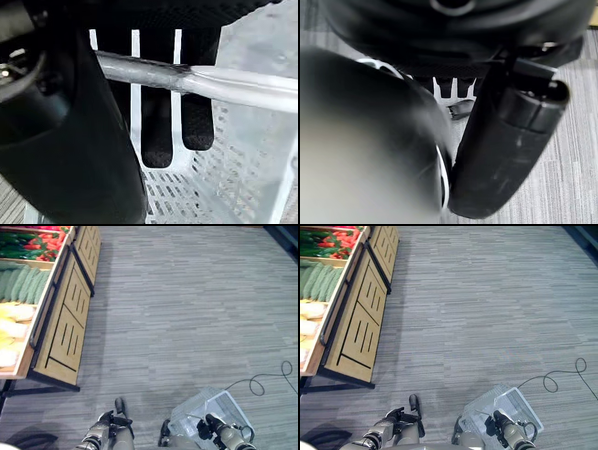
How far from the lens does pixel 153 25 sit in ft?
0.236

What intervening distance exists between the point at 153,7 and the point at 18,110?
0.035 m

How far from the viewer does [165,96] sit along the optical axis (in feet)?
0.376

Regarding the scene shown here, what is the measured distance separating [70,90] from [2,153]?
0.060 feet

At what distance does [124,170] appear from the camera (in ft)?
0.245

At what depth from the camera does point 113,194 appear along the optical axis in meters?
0.074

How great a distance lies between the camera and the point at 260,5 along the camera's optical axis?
0.218 feet

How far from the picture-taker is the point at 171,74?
101mm

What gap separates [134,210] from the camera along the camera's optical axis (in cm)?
8.5

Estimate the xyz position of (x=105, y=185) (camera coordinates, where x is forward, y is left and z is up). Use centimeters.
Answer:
(7.0, 1.1, -1.9)

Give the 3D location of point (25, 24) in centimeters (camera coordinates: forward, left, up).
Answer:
(5.3, 2.4, 1.7)

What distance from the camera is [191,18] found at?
0.070 metres

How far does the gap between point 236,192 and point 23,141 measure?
1.064 feet

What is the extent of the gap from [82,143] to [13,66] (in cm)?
2.1

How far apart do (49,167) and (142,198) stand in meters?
0.038

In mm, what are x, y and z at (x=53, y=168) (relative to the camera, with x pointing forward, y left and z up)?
(59, 21, -12)

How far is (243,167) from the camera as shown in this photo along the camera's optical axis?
327 mm
